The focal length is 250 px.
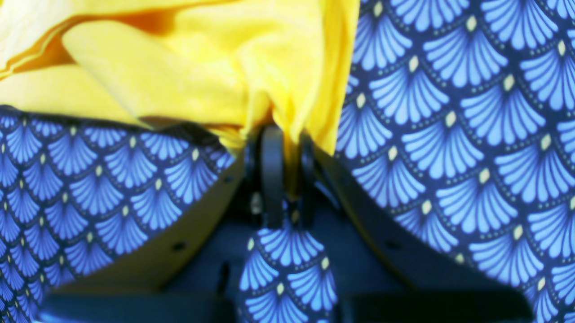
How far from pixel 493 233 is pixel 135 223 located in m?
0.177

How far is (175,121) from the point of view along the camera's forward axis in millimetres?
113

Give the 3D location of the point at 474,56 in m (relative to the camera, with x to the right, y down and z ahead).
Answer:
(0.077, -0.044, 0.101)

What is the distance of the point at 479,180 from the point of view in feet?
0.348

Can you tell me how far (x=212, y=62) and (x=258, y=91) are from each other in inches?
1.02

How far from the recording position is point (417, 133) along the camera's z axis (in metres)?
0.108

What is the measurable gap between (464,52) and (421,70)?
18 millimetres

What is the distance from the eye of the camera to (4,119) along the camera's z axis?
5.67 inches

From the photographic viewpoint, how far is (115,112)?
11.7 cm

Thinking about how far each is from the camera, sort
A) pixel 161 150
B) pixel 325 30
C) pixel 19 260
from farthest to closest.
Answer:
pixel 19 260
pixel 161 150
pixel 325 30

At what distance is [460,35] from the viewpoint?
0.101 meters

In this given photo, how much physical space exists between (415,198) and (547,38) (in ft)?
0.268

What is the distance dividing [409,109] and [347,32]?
0.043m

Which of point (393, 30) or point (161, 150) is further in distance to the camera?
point (161, 150)

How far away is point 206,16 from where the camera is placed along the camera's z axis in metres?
0.105

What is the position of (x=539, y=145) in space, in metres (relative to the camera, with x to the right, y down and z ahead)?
(0.104, -0.007, 0.101)

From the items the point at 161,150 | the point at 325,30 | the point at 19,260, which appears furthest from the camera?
the point at 19,260

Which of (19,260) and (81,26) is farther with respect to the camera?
(19,260)

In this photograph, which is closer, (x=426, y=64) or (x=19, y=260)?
(x=426, y=64)

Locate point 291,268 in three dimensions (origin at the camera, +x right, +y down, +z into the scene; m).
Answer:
(0.002, 0.054, 0.125)

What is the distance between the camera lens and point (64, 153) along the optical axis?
0.139 m

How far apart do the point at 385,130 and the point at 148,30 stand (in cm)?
11.4

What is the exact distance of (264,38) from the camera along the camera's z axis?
0.336 ft
